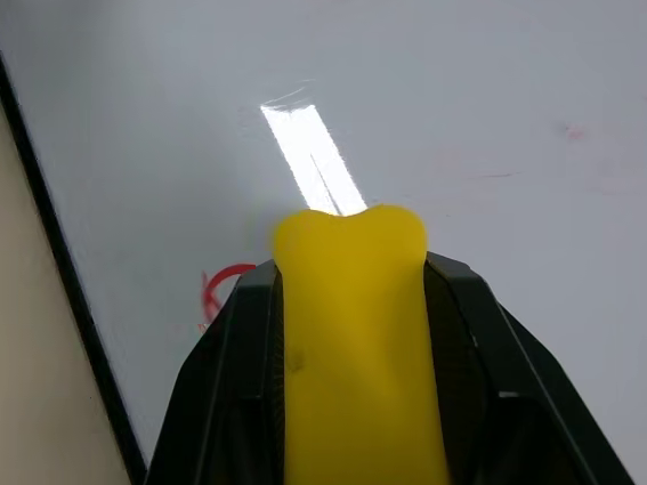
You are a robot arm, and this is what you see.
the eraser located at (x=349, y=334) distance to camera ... 8 centimetres
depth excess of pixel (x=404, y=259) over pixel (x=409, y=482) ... 2 centimetres
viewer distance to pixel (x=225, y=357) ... 7 centimetres
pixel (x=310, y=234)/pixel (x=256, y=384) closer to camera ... pixel (x=256, y=384)
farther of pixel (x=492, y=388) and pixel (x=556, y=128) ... pixel (x=556, y=128)
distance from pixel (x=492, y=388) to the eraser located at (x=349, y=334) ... 3 centimetres
